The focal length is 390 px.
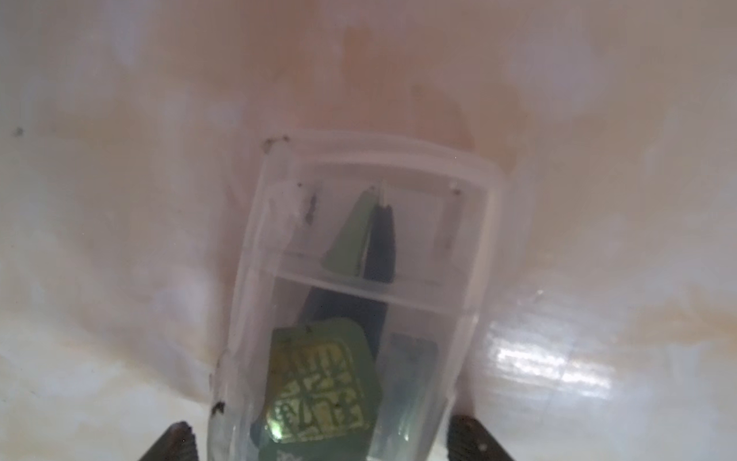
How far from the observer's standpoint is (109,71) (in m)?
0.07

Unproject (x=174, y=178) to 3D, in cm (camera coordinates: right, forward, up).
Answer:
(-4.1, 7.6, 1.0)

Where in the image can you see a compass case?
(358, 268)

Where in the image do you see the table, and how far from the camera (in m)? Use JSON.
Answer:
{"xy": [2, 317], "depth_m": 0.090}

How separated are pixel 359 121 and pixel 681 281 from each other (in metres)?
0.07

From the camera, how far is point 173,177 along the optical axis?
0.248ft

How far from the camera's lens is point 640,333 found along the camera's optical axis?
0.278 ft

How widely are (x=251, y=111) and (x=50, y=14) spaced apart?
0.04 metres

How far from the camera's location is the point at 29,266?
84 mm

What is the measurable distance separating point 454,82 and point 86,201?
79 millimetres

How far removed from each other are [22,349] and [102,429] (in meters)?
0.03

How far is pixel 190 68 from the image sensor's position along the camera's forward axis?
0.223 ft

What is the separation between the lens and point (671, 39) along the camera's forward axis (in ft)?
0.22

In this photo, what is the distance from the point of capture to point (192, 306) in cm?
8.7

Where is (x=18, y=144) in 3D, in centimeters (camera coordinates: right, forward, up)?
(-7.5, 7.3, 1.7)

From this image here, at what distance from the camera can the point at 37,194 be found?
7.8 centimetres
